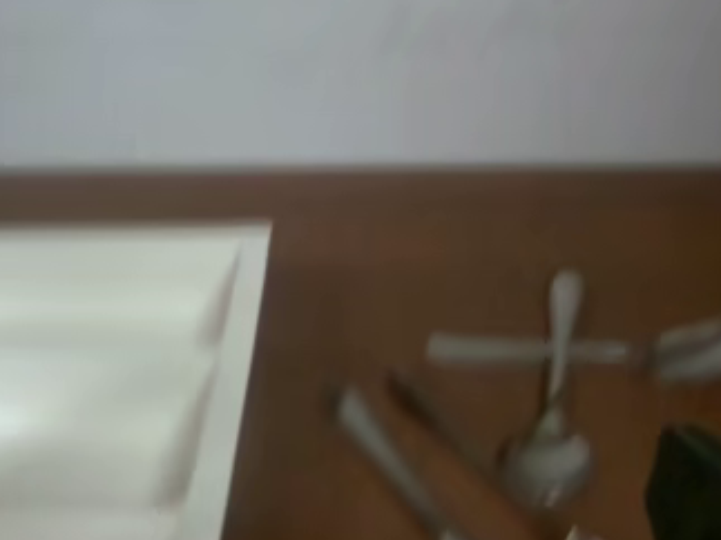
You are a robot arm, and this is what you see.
The gripper's remaining advance to be level with the container @ (239, 353) is 24.8 centimeters.
Relative to the jaws, the side-to-side position of the container @ (239, 353) is 3.3 centimeters to the left.
